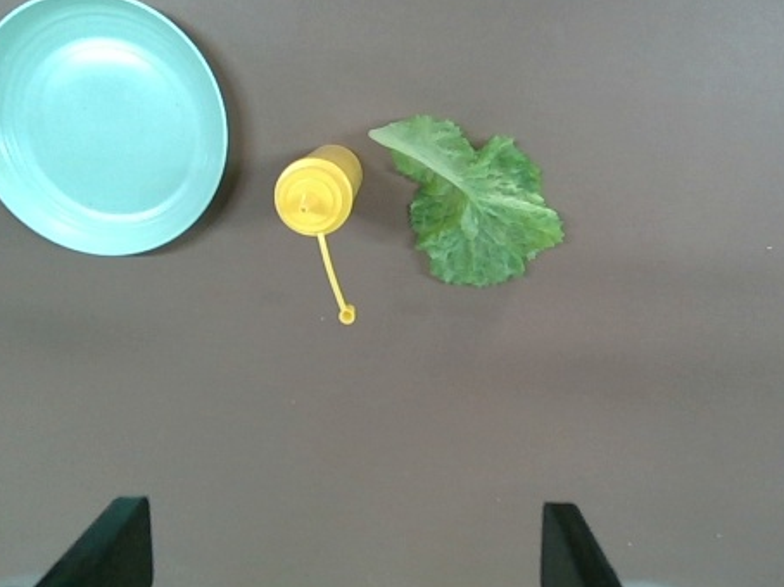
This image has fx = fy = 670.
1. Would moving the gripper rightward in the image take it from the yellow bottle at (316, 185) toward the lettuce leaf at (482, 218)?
Yes.
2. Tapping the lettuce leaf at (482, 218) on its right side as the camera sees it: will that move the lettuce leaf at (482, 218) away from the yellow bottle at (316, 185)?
No.
